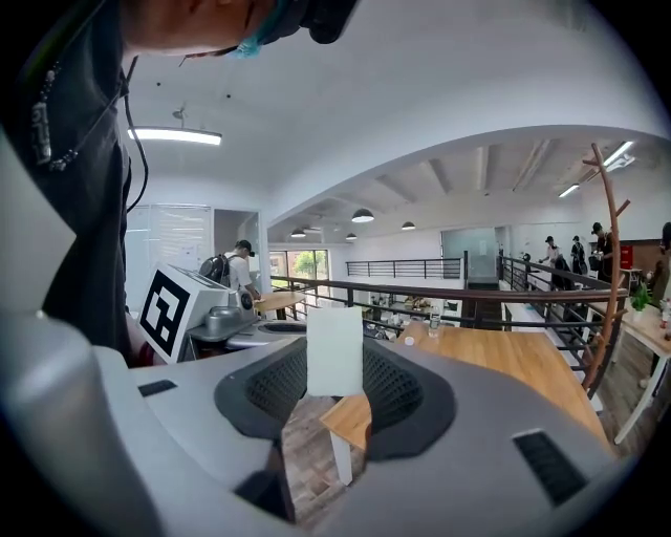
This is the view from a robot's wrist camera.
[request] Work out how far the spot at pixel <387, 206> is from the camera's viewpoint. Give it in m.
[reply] 5.973
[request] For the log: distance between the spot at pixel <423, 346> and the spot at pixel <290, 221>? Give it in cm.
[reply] 563.0
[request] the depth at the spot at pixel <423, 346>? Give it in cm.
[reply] 78.3
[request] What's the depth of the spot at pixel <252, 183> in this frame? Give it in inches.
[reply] 105.1
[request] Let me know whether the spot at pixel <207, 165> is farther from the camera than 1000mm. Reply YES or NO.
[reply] YES.
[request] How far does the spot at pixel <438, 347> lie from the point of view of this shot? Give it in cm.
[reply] 74.1
